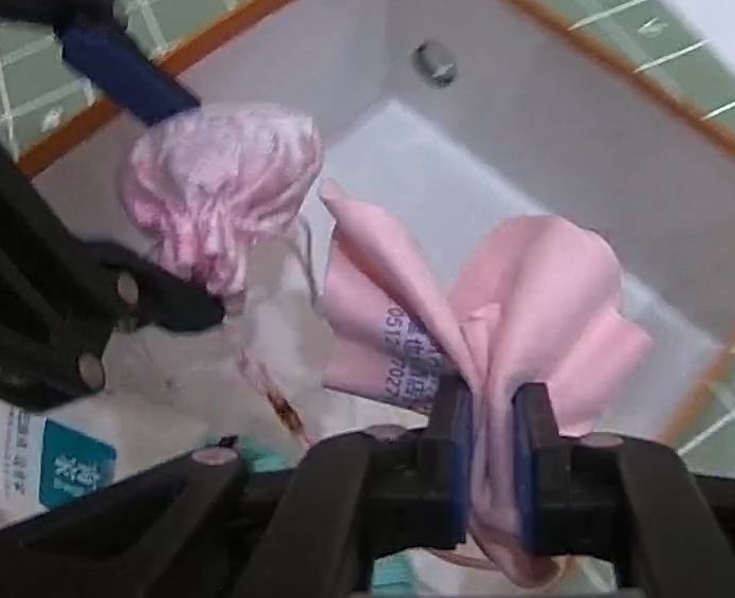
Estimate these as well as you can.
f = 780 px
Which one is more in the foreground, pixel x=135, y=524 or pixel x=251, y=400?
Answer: pixel x=135, y=524
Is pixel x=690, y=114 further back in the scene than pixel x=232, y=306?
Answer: yes
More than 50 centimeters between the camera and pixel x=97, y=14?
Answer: no
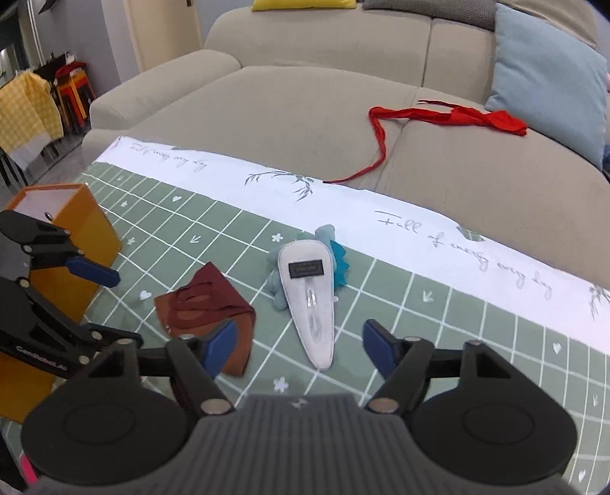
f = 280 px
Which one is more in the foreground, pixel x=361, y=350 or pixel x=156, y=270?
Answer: pixel x=361, y=350
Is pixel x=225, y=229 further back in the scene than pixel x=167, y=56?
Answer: no
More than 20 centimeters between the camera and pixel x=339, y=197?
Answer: yes
